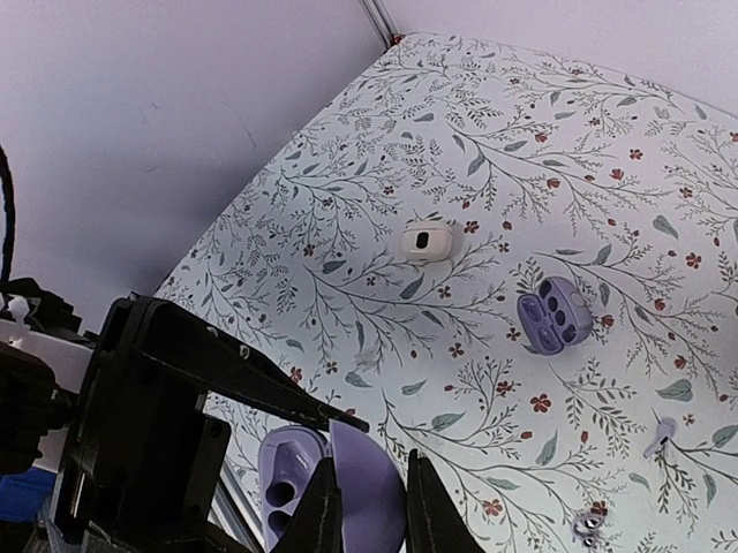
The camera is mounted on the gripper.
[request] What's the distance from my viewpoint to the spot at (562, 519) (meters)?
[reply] 0.243 m.
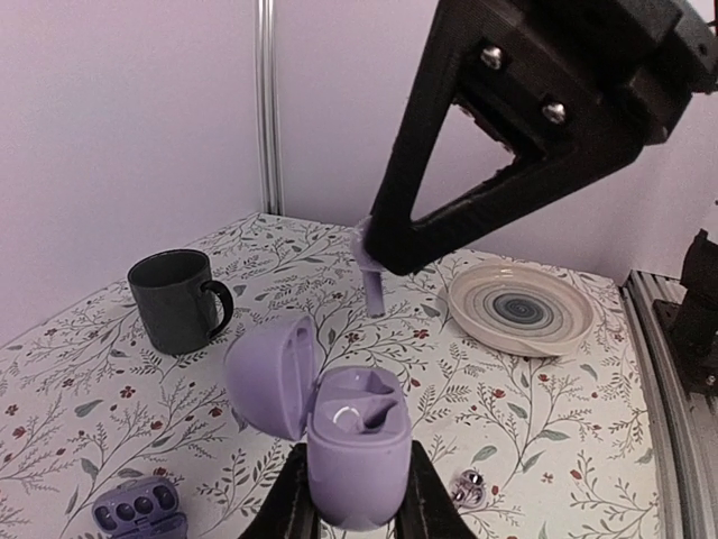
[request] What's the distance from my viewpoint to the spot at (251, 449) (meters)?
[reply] 0.271 m.
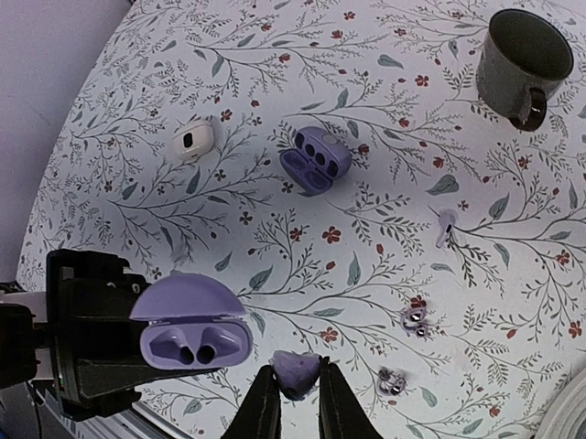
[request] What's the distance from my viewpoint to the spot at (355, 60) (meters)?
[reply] 0.334 m.
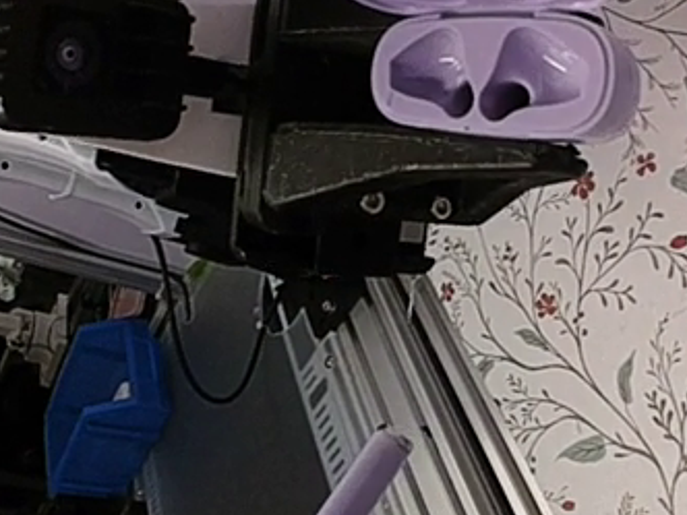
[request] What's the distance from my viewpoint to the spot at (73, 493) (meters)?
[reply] 0.886 m.
